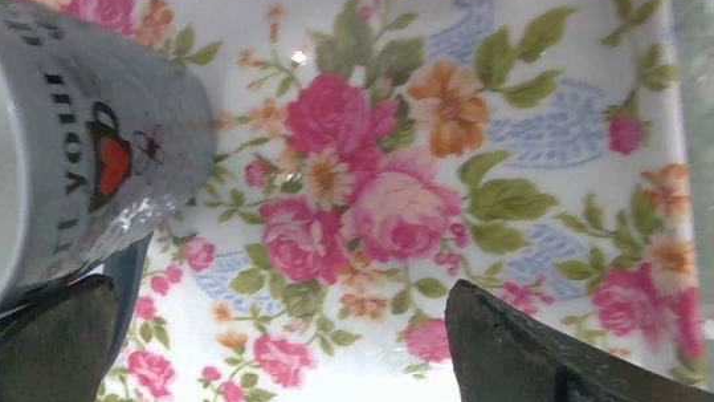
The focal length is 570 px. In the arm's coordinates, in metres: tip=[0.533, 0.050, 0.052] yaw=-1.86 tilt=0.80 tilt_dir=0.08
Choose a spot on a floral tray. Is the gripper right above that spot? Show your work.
Floral tray: pixel (444, 89)
Where the gripper would land: (314, 261)
Error right in the image ≈ 0.037 m
Error up in the image ≈ 0.051 m
Image right, in the arm's axes = (cos(yaw), sin(yaw)) = (cos(-1.86), sin(-1.86)) = (-0.285, -0.958)
Image up, in the arm's axes = (-sin(yaw), cos(yaw)) = (0.958, -0.285)
Move = error right * image right + error up * image up = 0.037 * (-0.285, -0.958) + 0.051 * (0.958, -0.285) = (0.038, -0.050) m
Goal = tip + move = (0.533, 0.050) + (0.038, -0.050) = (0.571, 0.000) m
Length of the move = sqrt(0.038^2 + (-0.050)^2) = 0.063 m
Lined up (within 0.02 m)? 0.063 >= 0.02, so no
